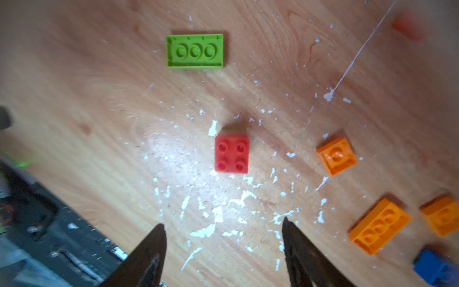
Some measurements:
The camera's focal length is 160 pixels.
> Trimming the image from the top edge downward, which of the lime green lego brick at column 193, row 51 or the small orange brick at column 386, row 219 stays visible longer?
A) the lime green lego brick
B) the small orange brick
B)
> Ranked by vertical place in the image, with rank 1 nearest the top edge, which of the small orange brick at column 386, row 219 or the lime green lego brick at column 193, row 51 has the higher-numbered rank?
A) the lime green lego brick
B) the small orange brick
B)
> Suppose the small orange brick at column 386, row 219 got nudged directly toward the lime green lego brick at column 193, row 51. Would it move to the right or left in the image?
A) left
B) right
A)
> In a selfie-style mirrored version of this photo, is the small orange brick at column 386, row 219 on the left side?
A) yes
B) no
A)
